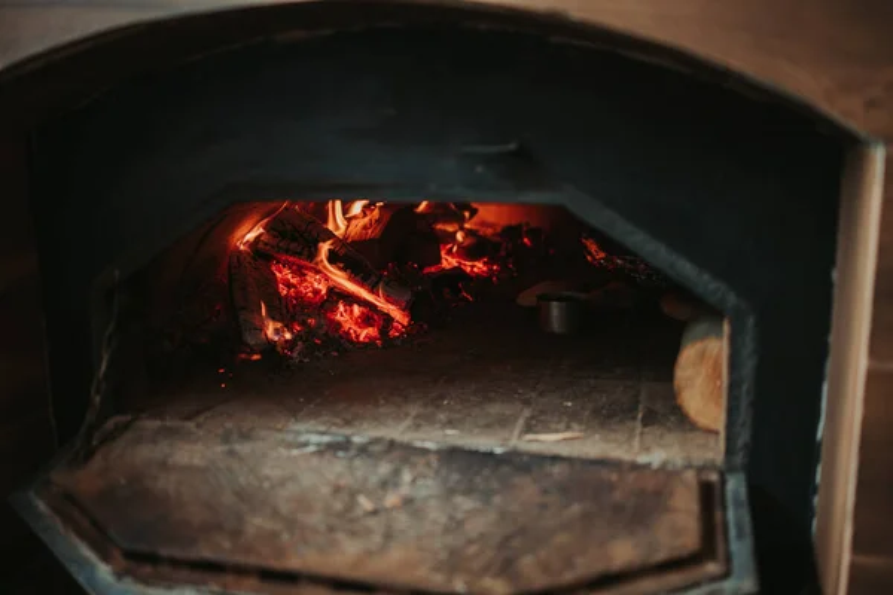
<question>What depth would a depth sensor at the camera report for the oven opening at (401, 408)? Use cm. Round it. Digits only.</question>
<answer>117</answer>
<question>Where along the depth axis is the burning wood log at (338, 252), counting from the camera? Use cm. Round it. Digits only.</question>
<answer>140</answer>
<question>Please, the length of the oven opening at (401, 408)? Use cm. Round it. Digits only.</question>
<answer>59</answer>
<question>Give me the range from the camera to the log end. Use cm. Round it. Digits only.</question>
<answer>110</answer>
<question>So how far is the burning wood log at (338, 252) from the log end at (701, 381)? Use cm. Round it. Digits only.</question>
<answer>49</answer>
